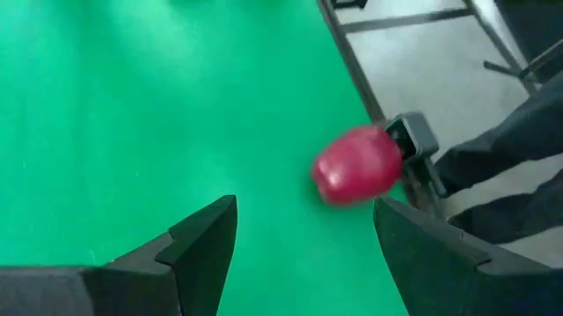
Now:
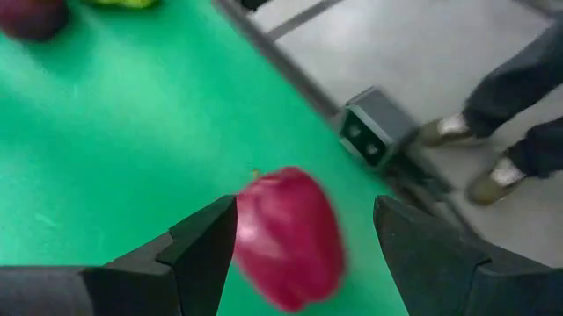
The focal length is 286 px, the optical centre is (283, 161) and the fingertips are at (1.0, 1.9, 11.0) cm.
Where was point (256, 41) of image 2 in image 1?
[333, 30]
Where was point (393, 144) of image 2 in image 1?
[421, 151]
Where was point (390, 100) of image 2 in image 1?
[426, 122]
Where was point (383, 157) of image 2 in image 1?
[409, 158]
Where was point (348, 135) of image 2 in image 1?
[390, 136]
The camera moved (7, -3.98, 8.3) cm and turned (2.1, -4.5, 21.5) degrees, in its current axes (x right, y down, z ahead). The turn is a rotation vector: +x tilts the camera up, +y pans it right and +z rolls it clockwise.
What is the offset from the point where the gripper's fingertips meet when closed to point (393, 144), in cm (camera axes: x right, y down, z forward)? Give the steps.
Match in image 1: (421, 151)
Lens distortion: small
Corrected for the turn = (421, 151) rotated by (-2.1, 4.5, -21.5) degrees = (437, 105)
Disparity in x = 437 - 393 = 44 px
Pixels from centre = 437 - 283 = 154 px
Depth = (focal length * move right - pixels from centre * move ahead) / disparity = (286 * 7 - 154 * 8.3) / 44 = (2002 - 1278.2) / 44 = 723.8 / 44 = 16.4 cm
Right of the camera = (x - centre x) * depth / focal length = (393 - 283) * 16.4 / 286 = 6.3 cm
Down from the camera = (y - centre y) * depth / focal length = (144 - 161) * 16.4 / 286 = -1.0 cm
Offset = (right, down, depth) - fingertips = (6.3, -1.0, 16.4) - (1.0, 1.9, 11.0) = (5.3, -2.9, 5.4) cm
Between the fingers? no
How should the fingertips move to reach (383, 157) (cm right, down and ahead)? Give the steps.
Match in image 1: (409, 158)
Lens distortion: small
Corrected for the turn = (409, 158) rotated by (-2.1, 4.5, -21.5) degrees = (428, 116)
Disparity in x = 428 - 383 = 45 px
Pixels from centre = 428 - 283 = 145 px
Depth = (focal length * move right - pixels from centre * move ahead) / disparity = (286 * 7 - 145 * 8.3) / 45 = (2002 - 1203.5) / 45 = 798.5 / 45 = 17.7 cm
Right of the camera = (x - centre x) * depth / focal length = (383 - 283) * 17.7 / 286 = 6.2 cm
Down from the camera = (y - centre y) * depth / focal length = (157 - 161) * 17.7 / 286 = -0.2 cm
Offset = (right, down, depth) - fingertips = (6.2, -0.2, 17.7) - (1.0, 1.9, 11.0) = (5.2, -2.1, 6.7) cm
Between the fingers? no
